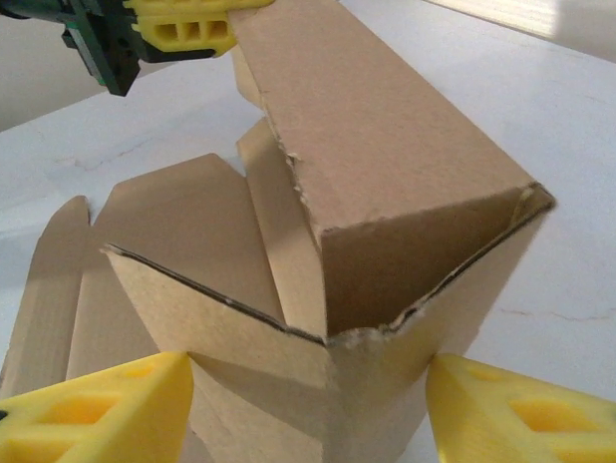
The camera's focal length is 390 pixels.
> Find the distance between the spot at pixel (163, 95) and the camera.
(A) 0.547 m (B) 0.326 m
(A)
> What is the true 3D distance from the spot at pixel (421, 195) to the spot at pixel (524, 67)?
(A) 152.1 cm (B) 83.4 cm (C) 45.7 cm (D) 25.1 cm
(C)
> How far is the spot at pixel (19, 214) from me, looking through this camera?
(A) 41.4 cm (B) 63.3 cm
(A)
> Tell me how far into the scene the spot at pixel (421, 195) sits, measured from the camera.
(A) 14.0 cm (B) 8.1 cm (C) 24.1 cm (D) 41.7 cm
(B)
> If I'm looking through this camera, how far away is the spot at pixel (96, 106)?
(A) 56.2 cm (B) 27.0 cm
(A)
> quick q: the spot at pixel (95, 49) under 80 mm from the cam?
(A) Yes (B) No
(B)
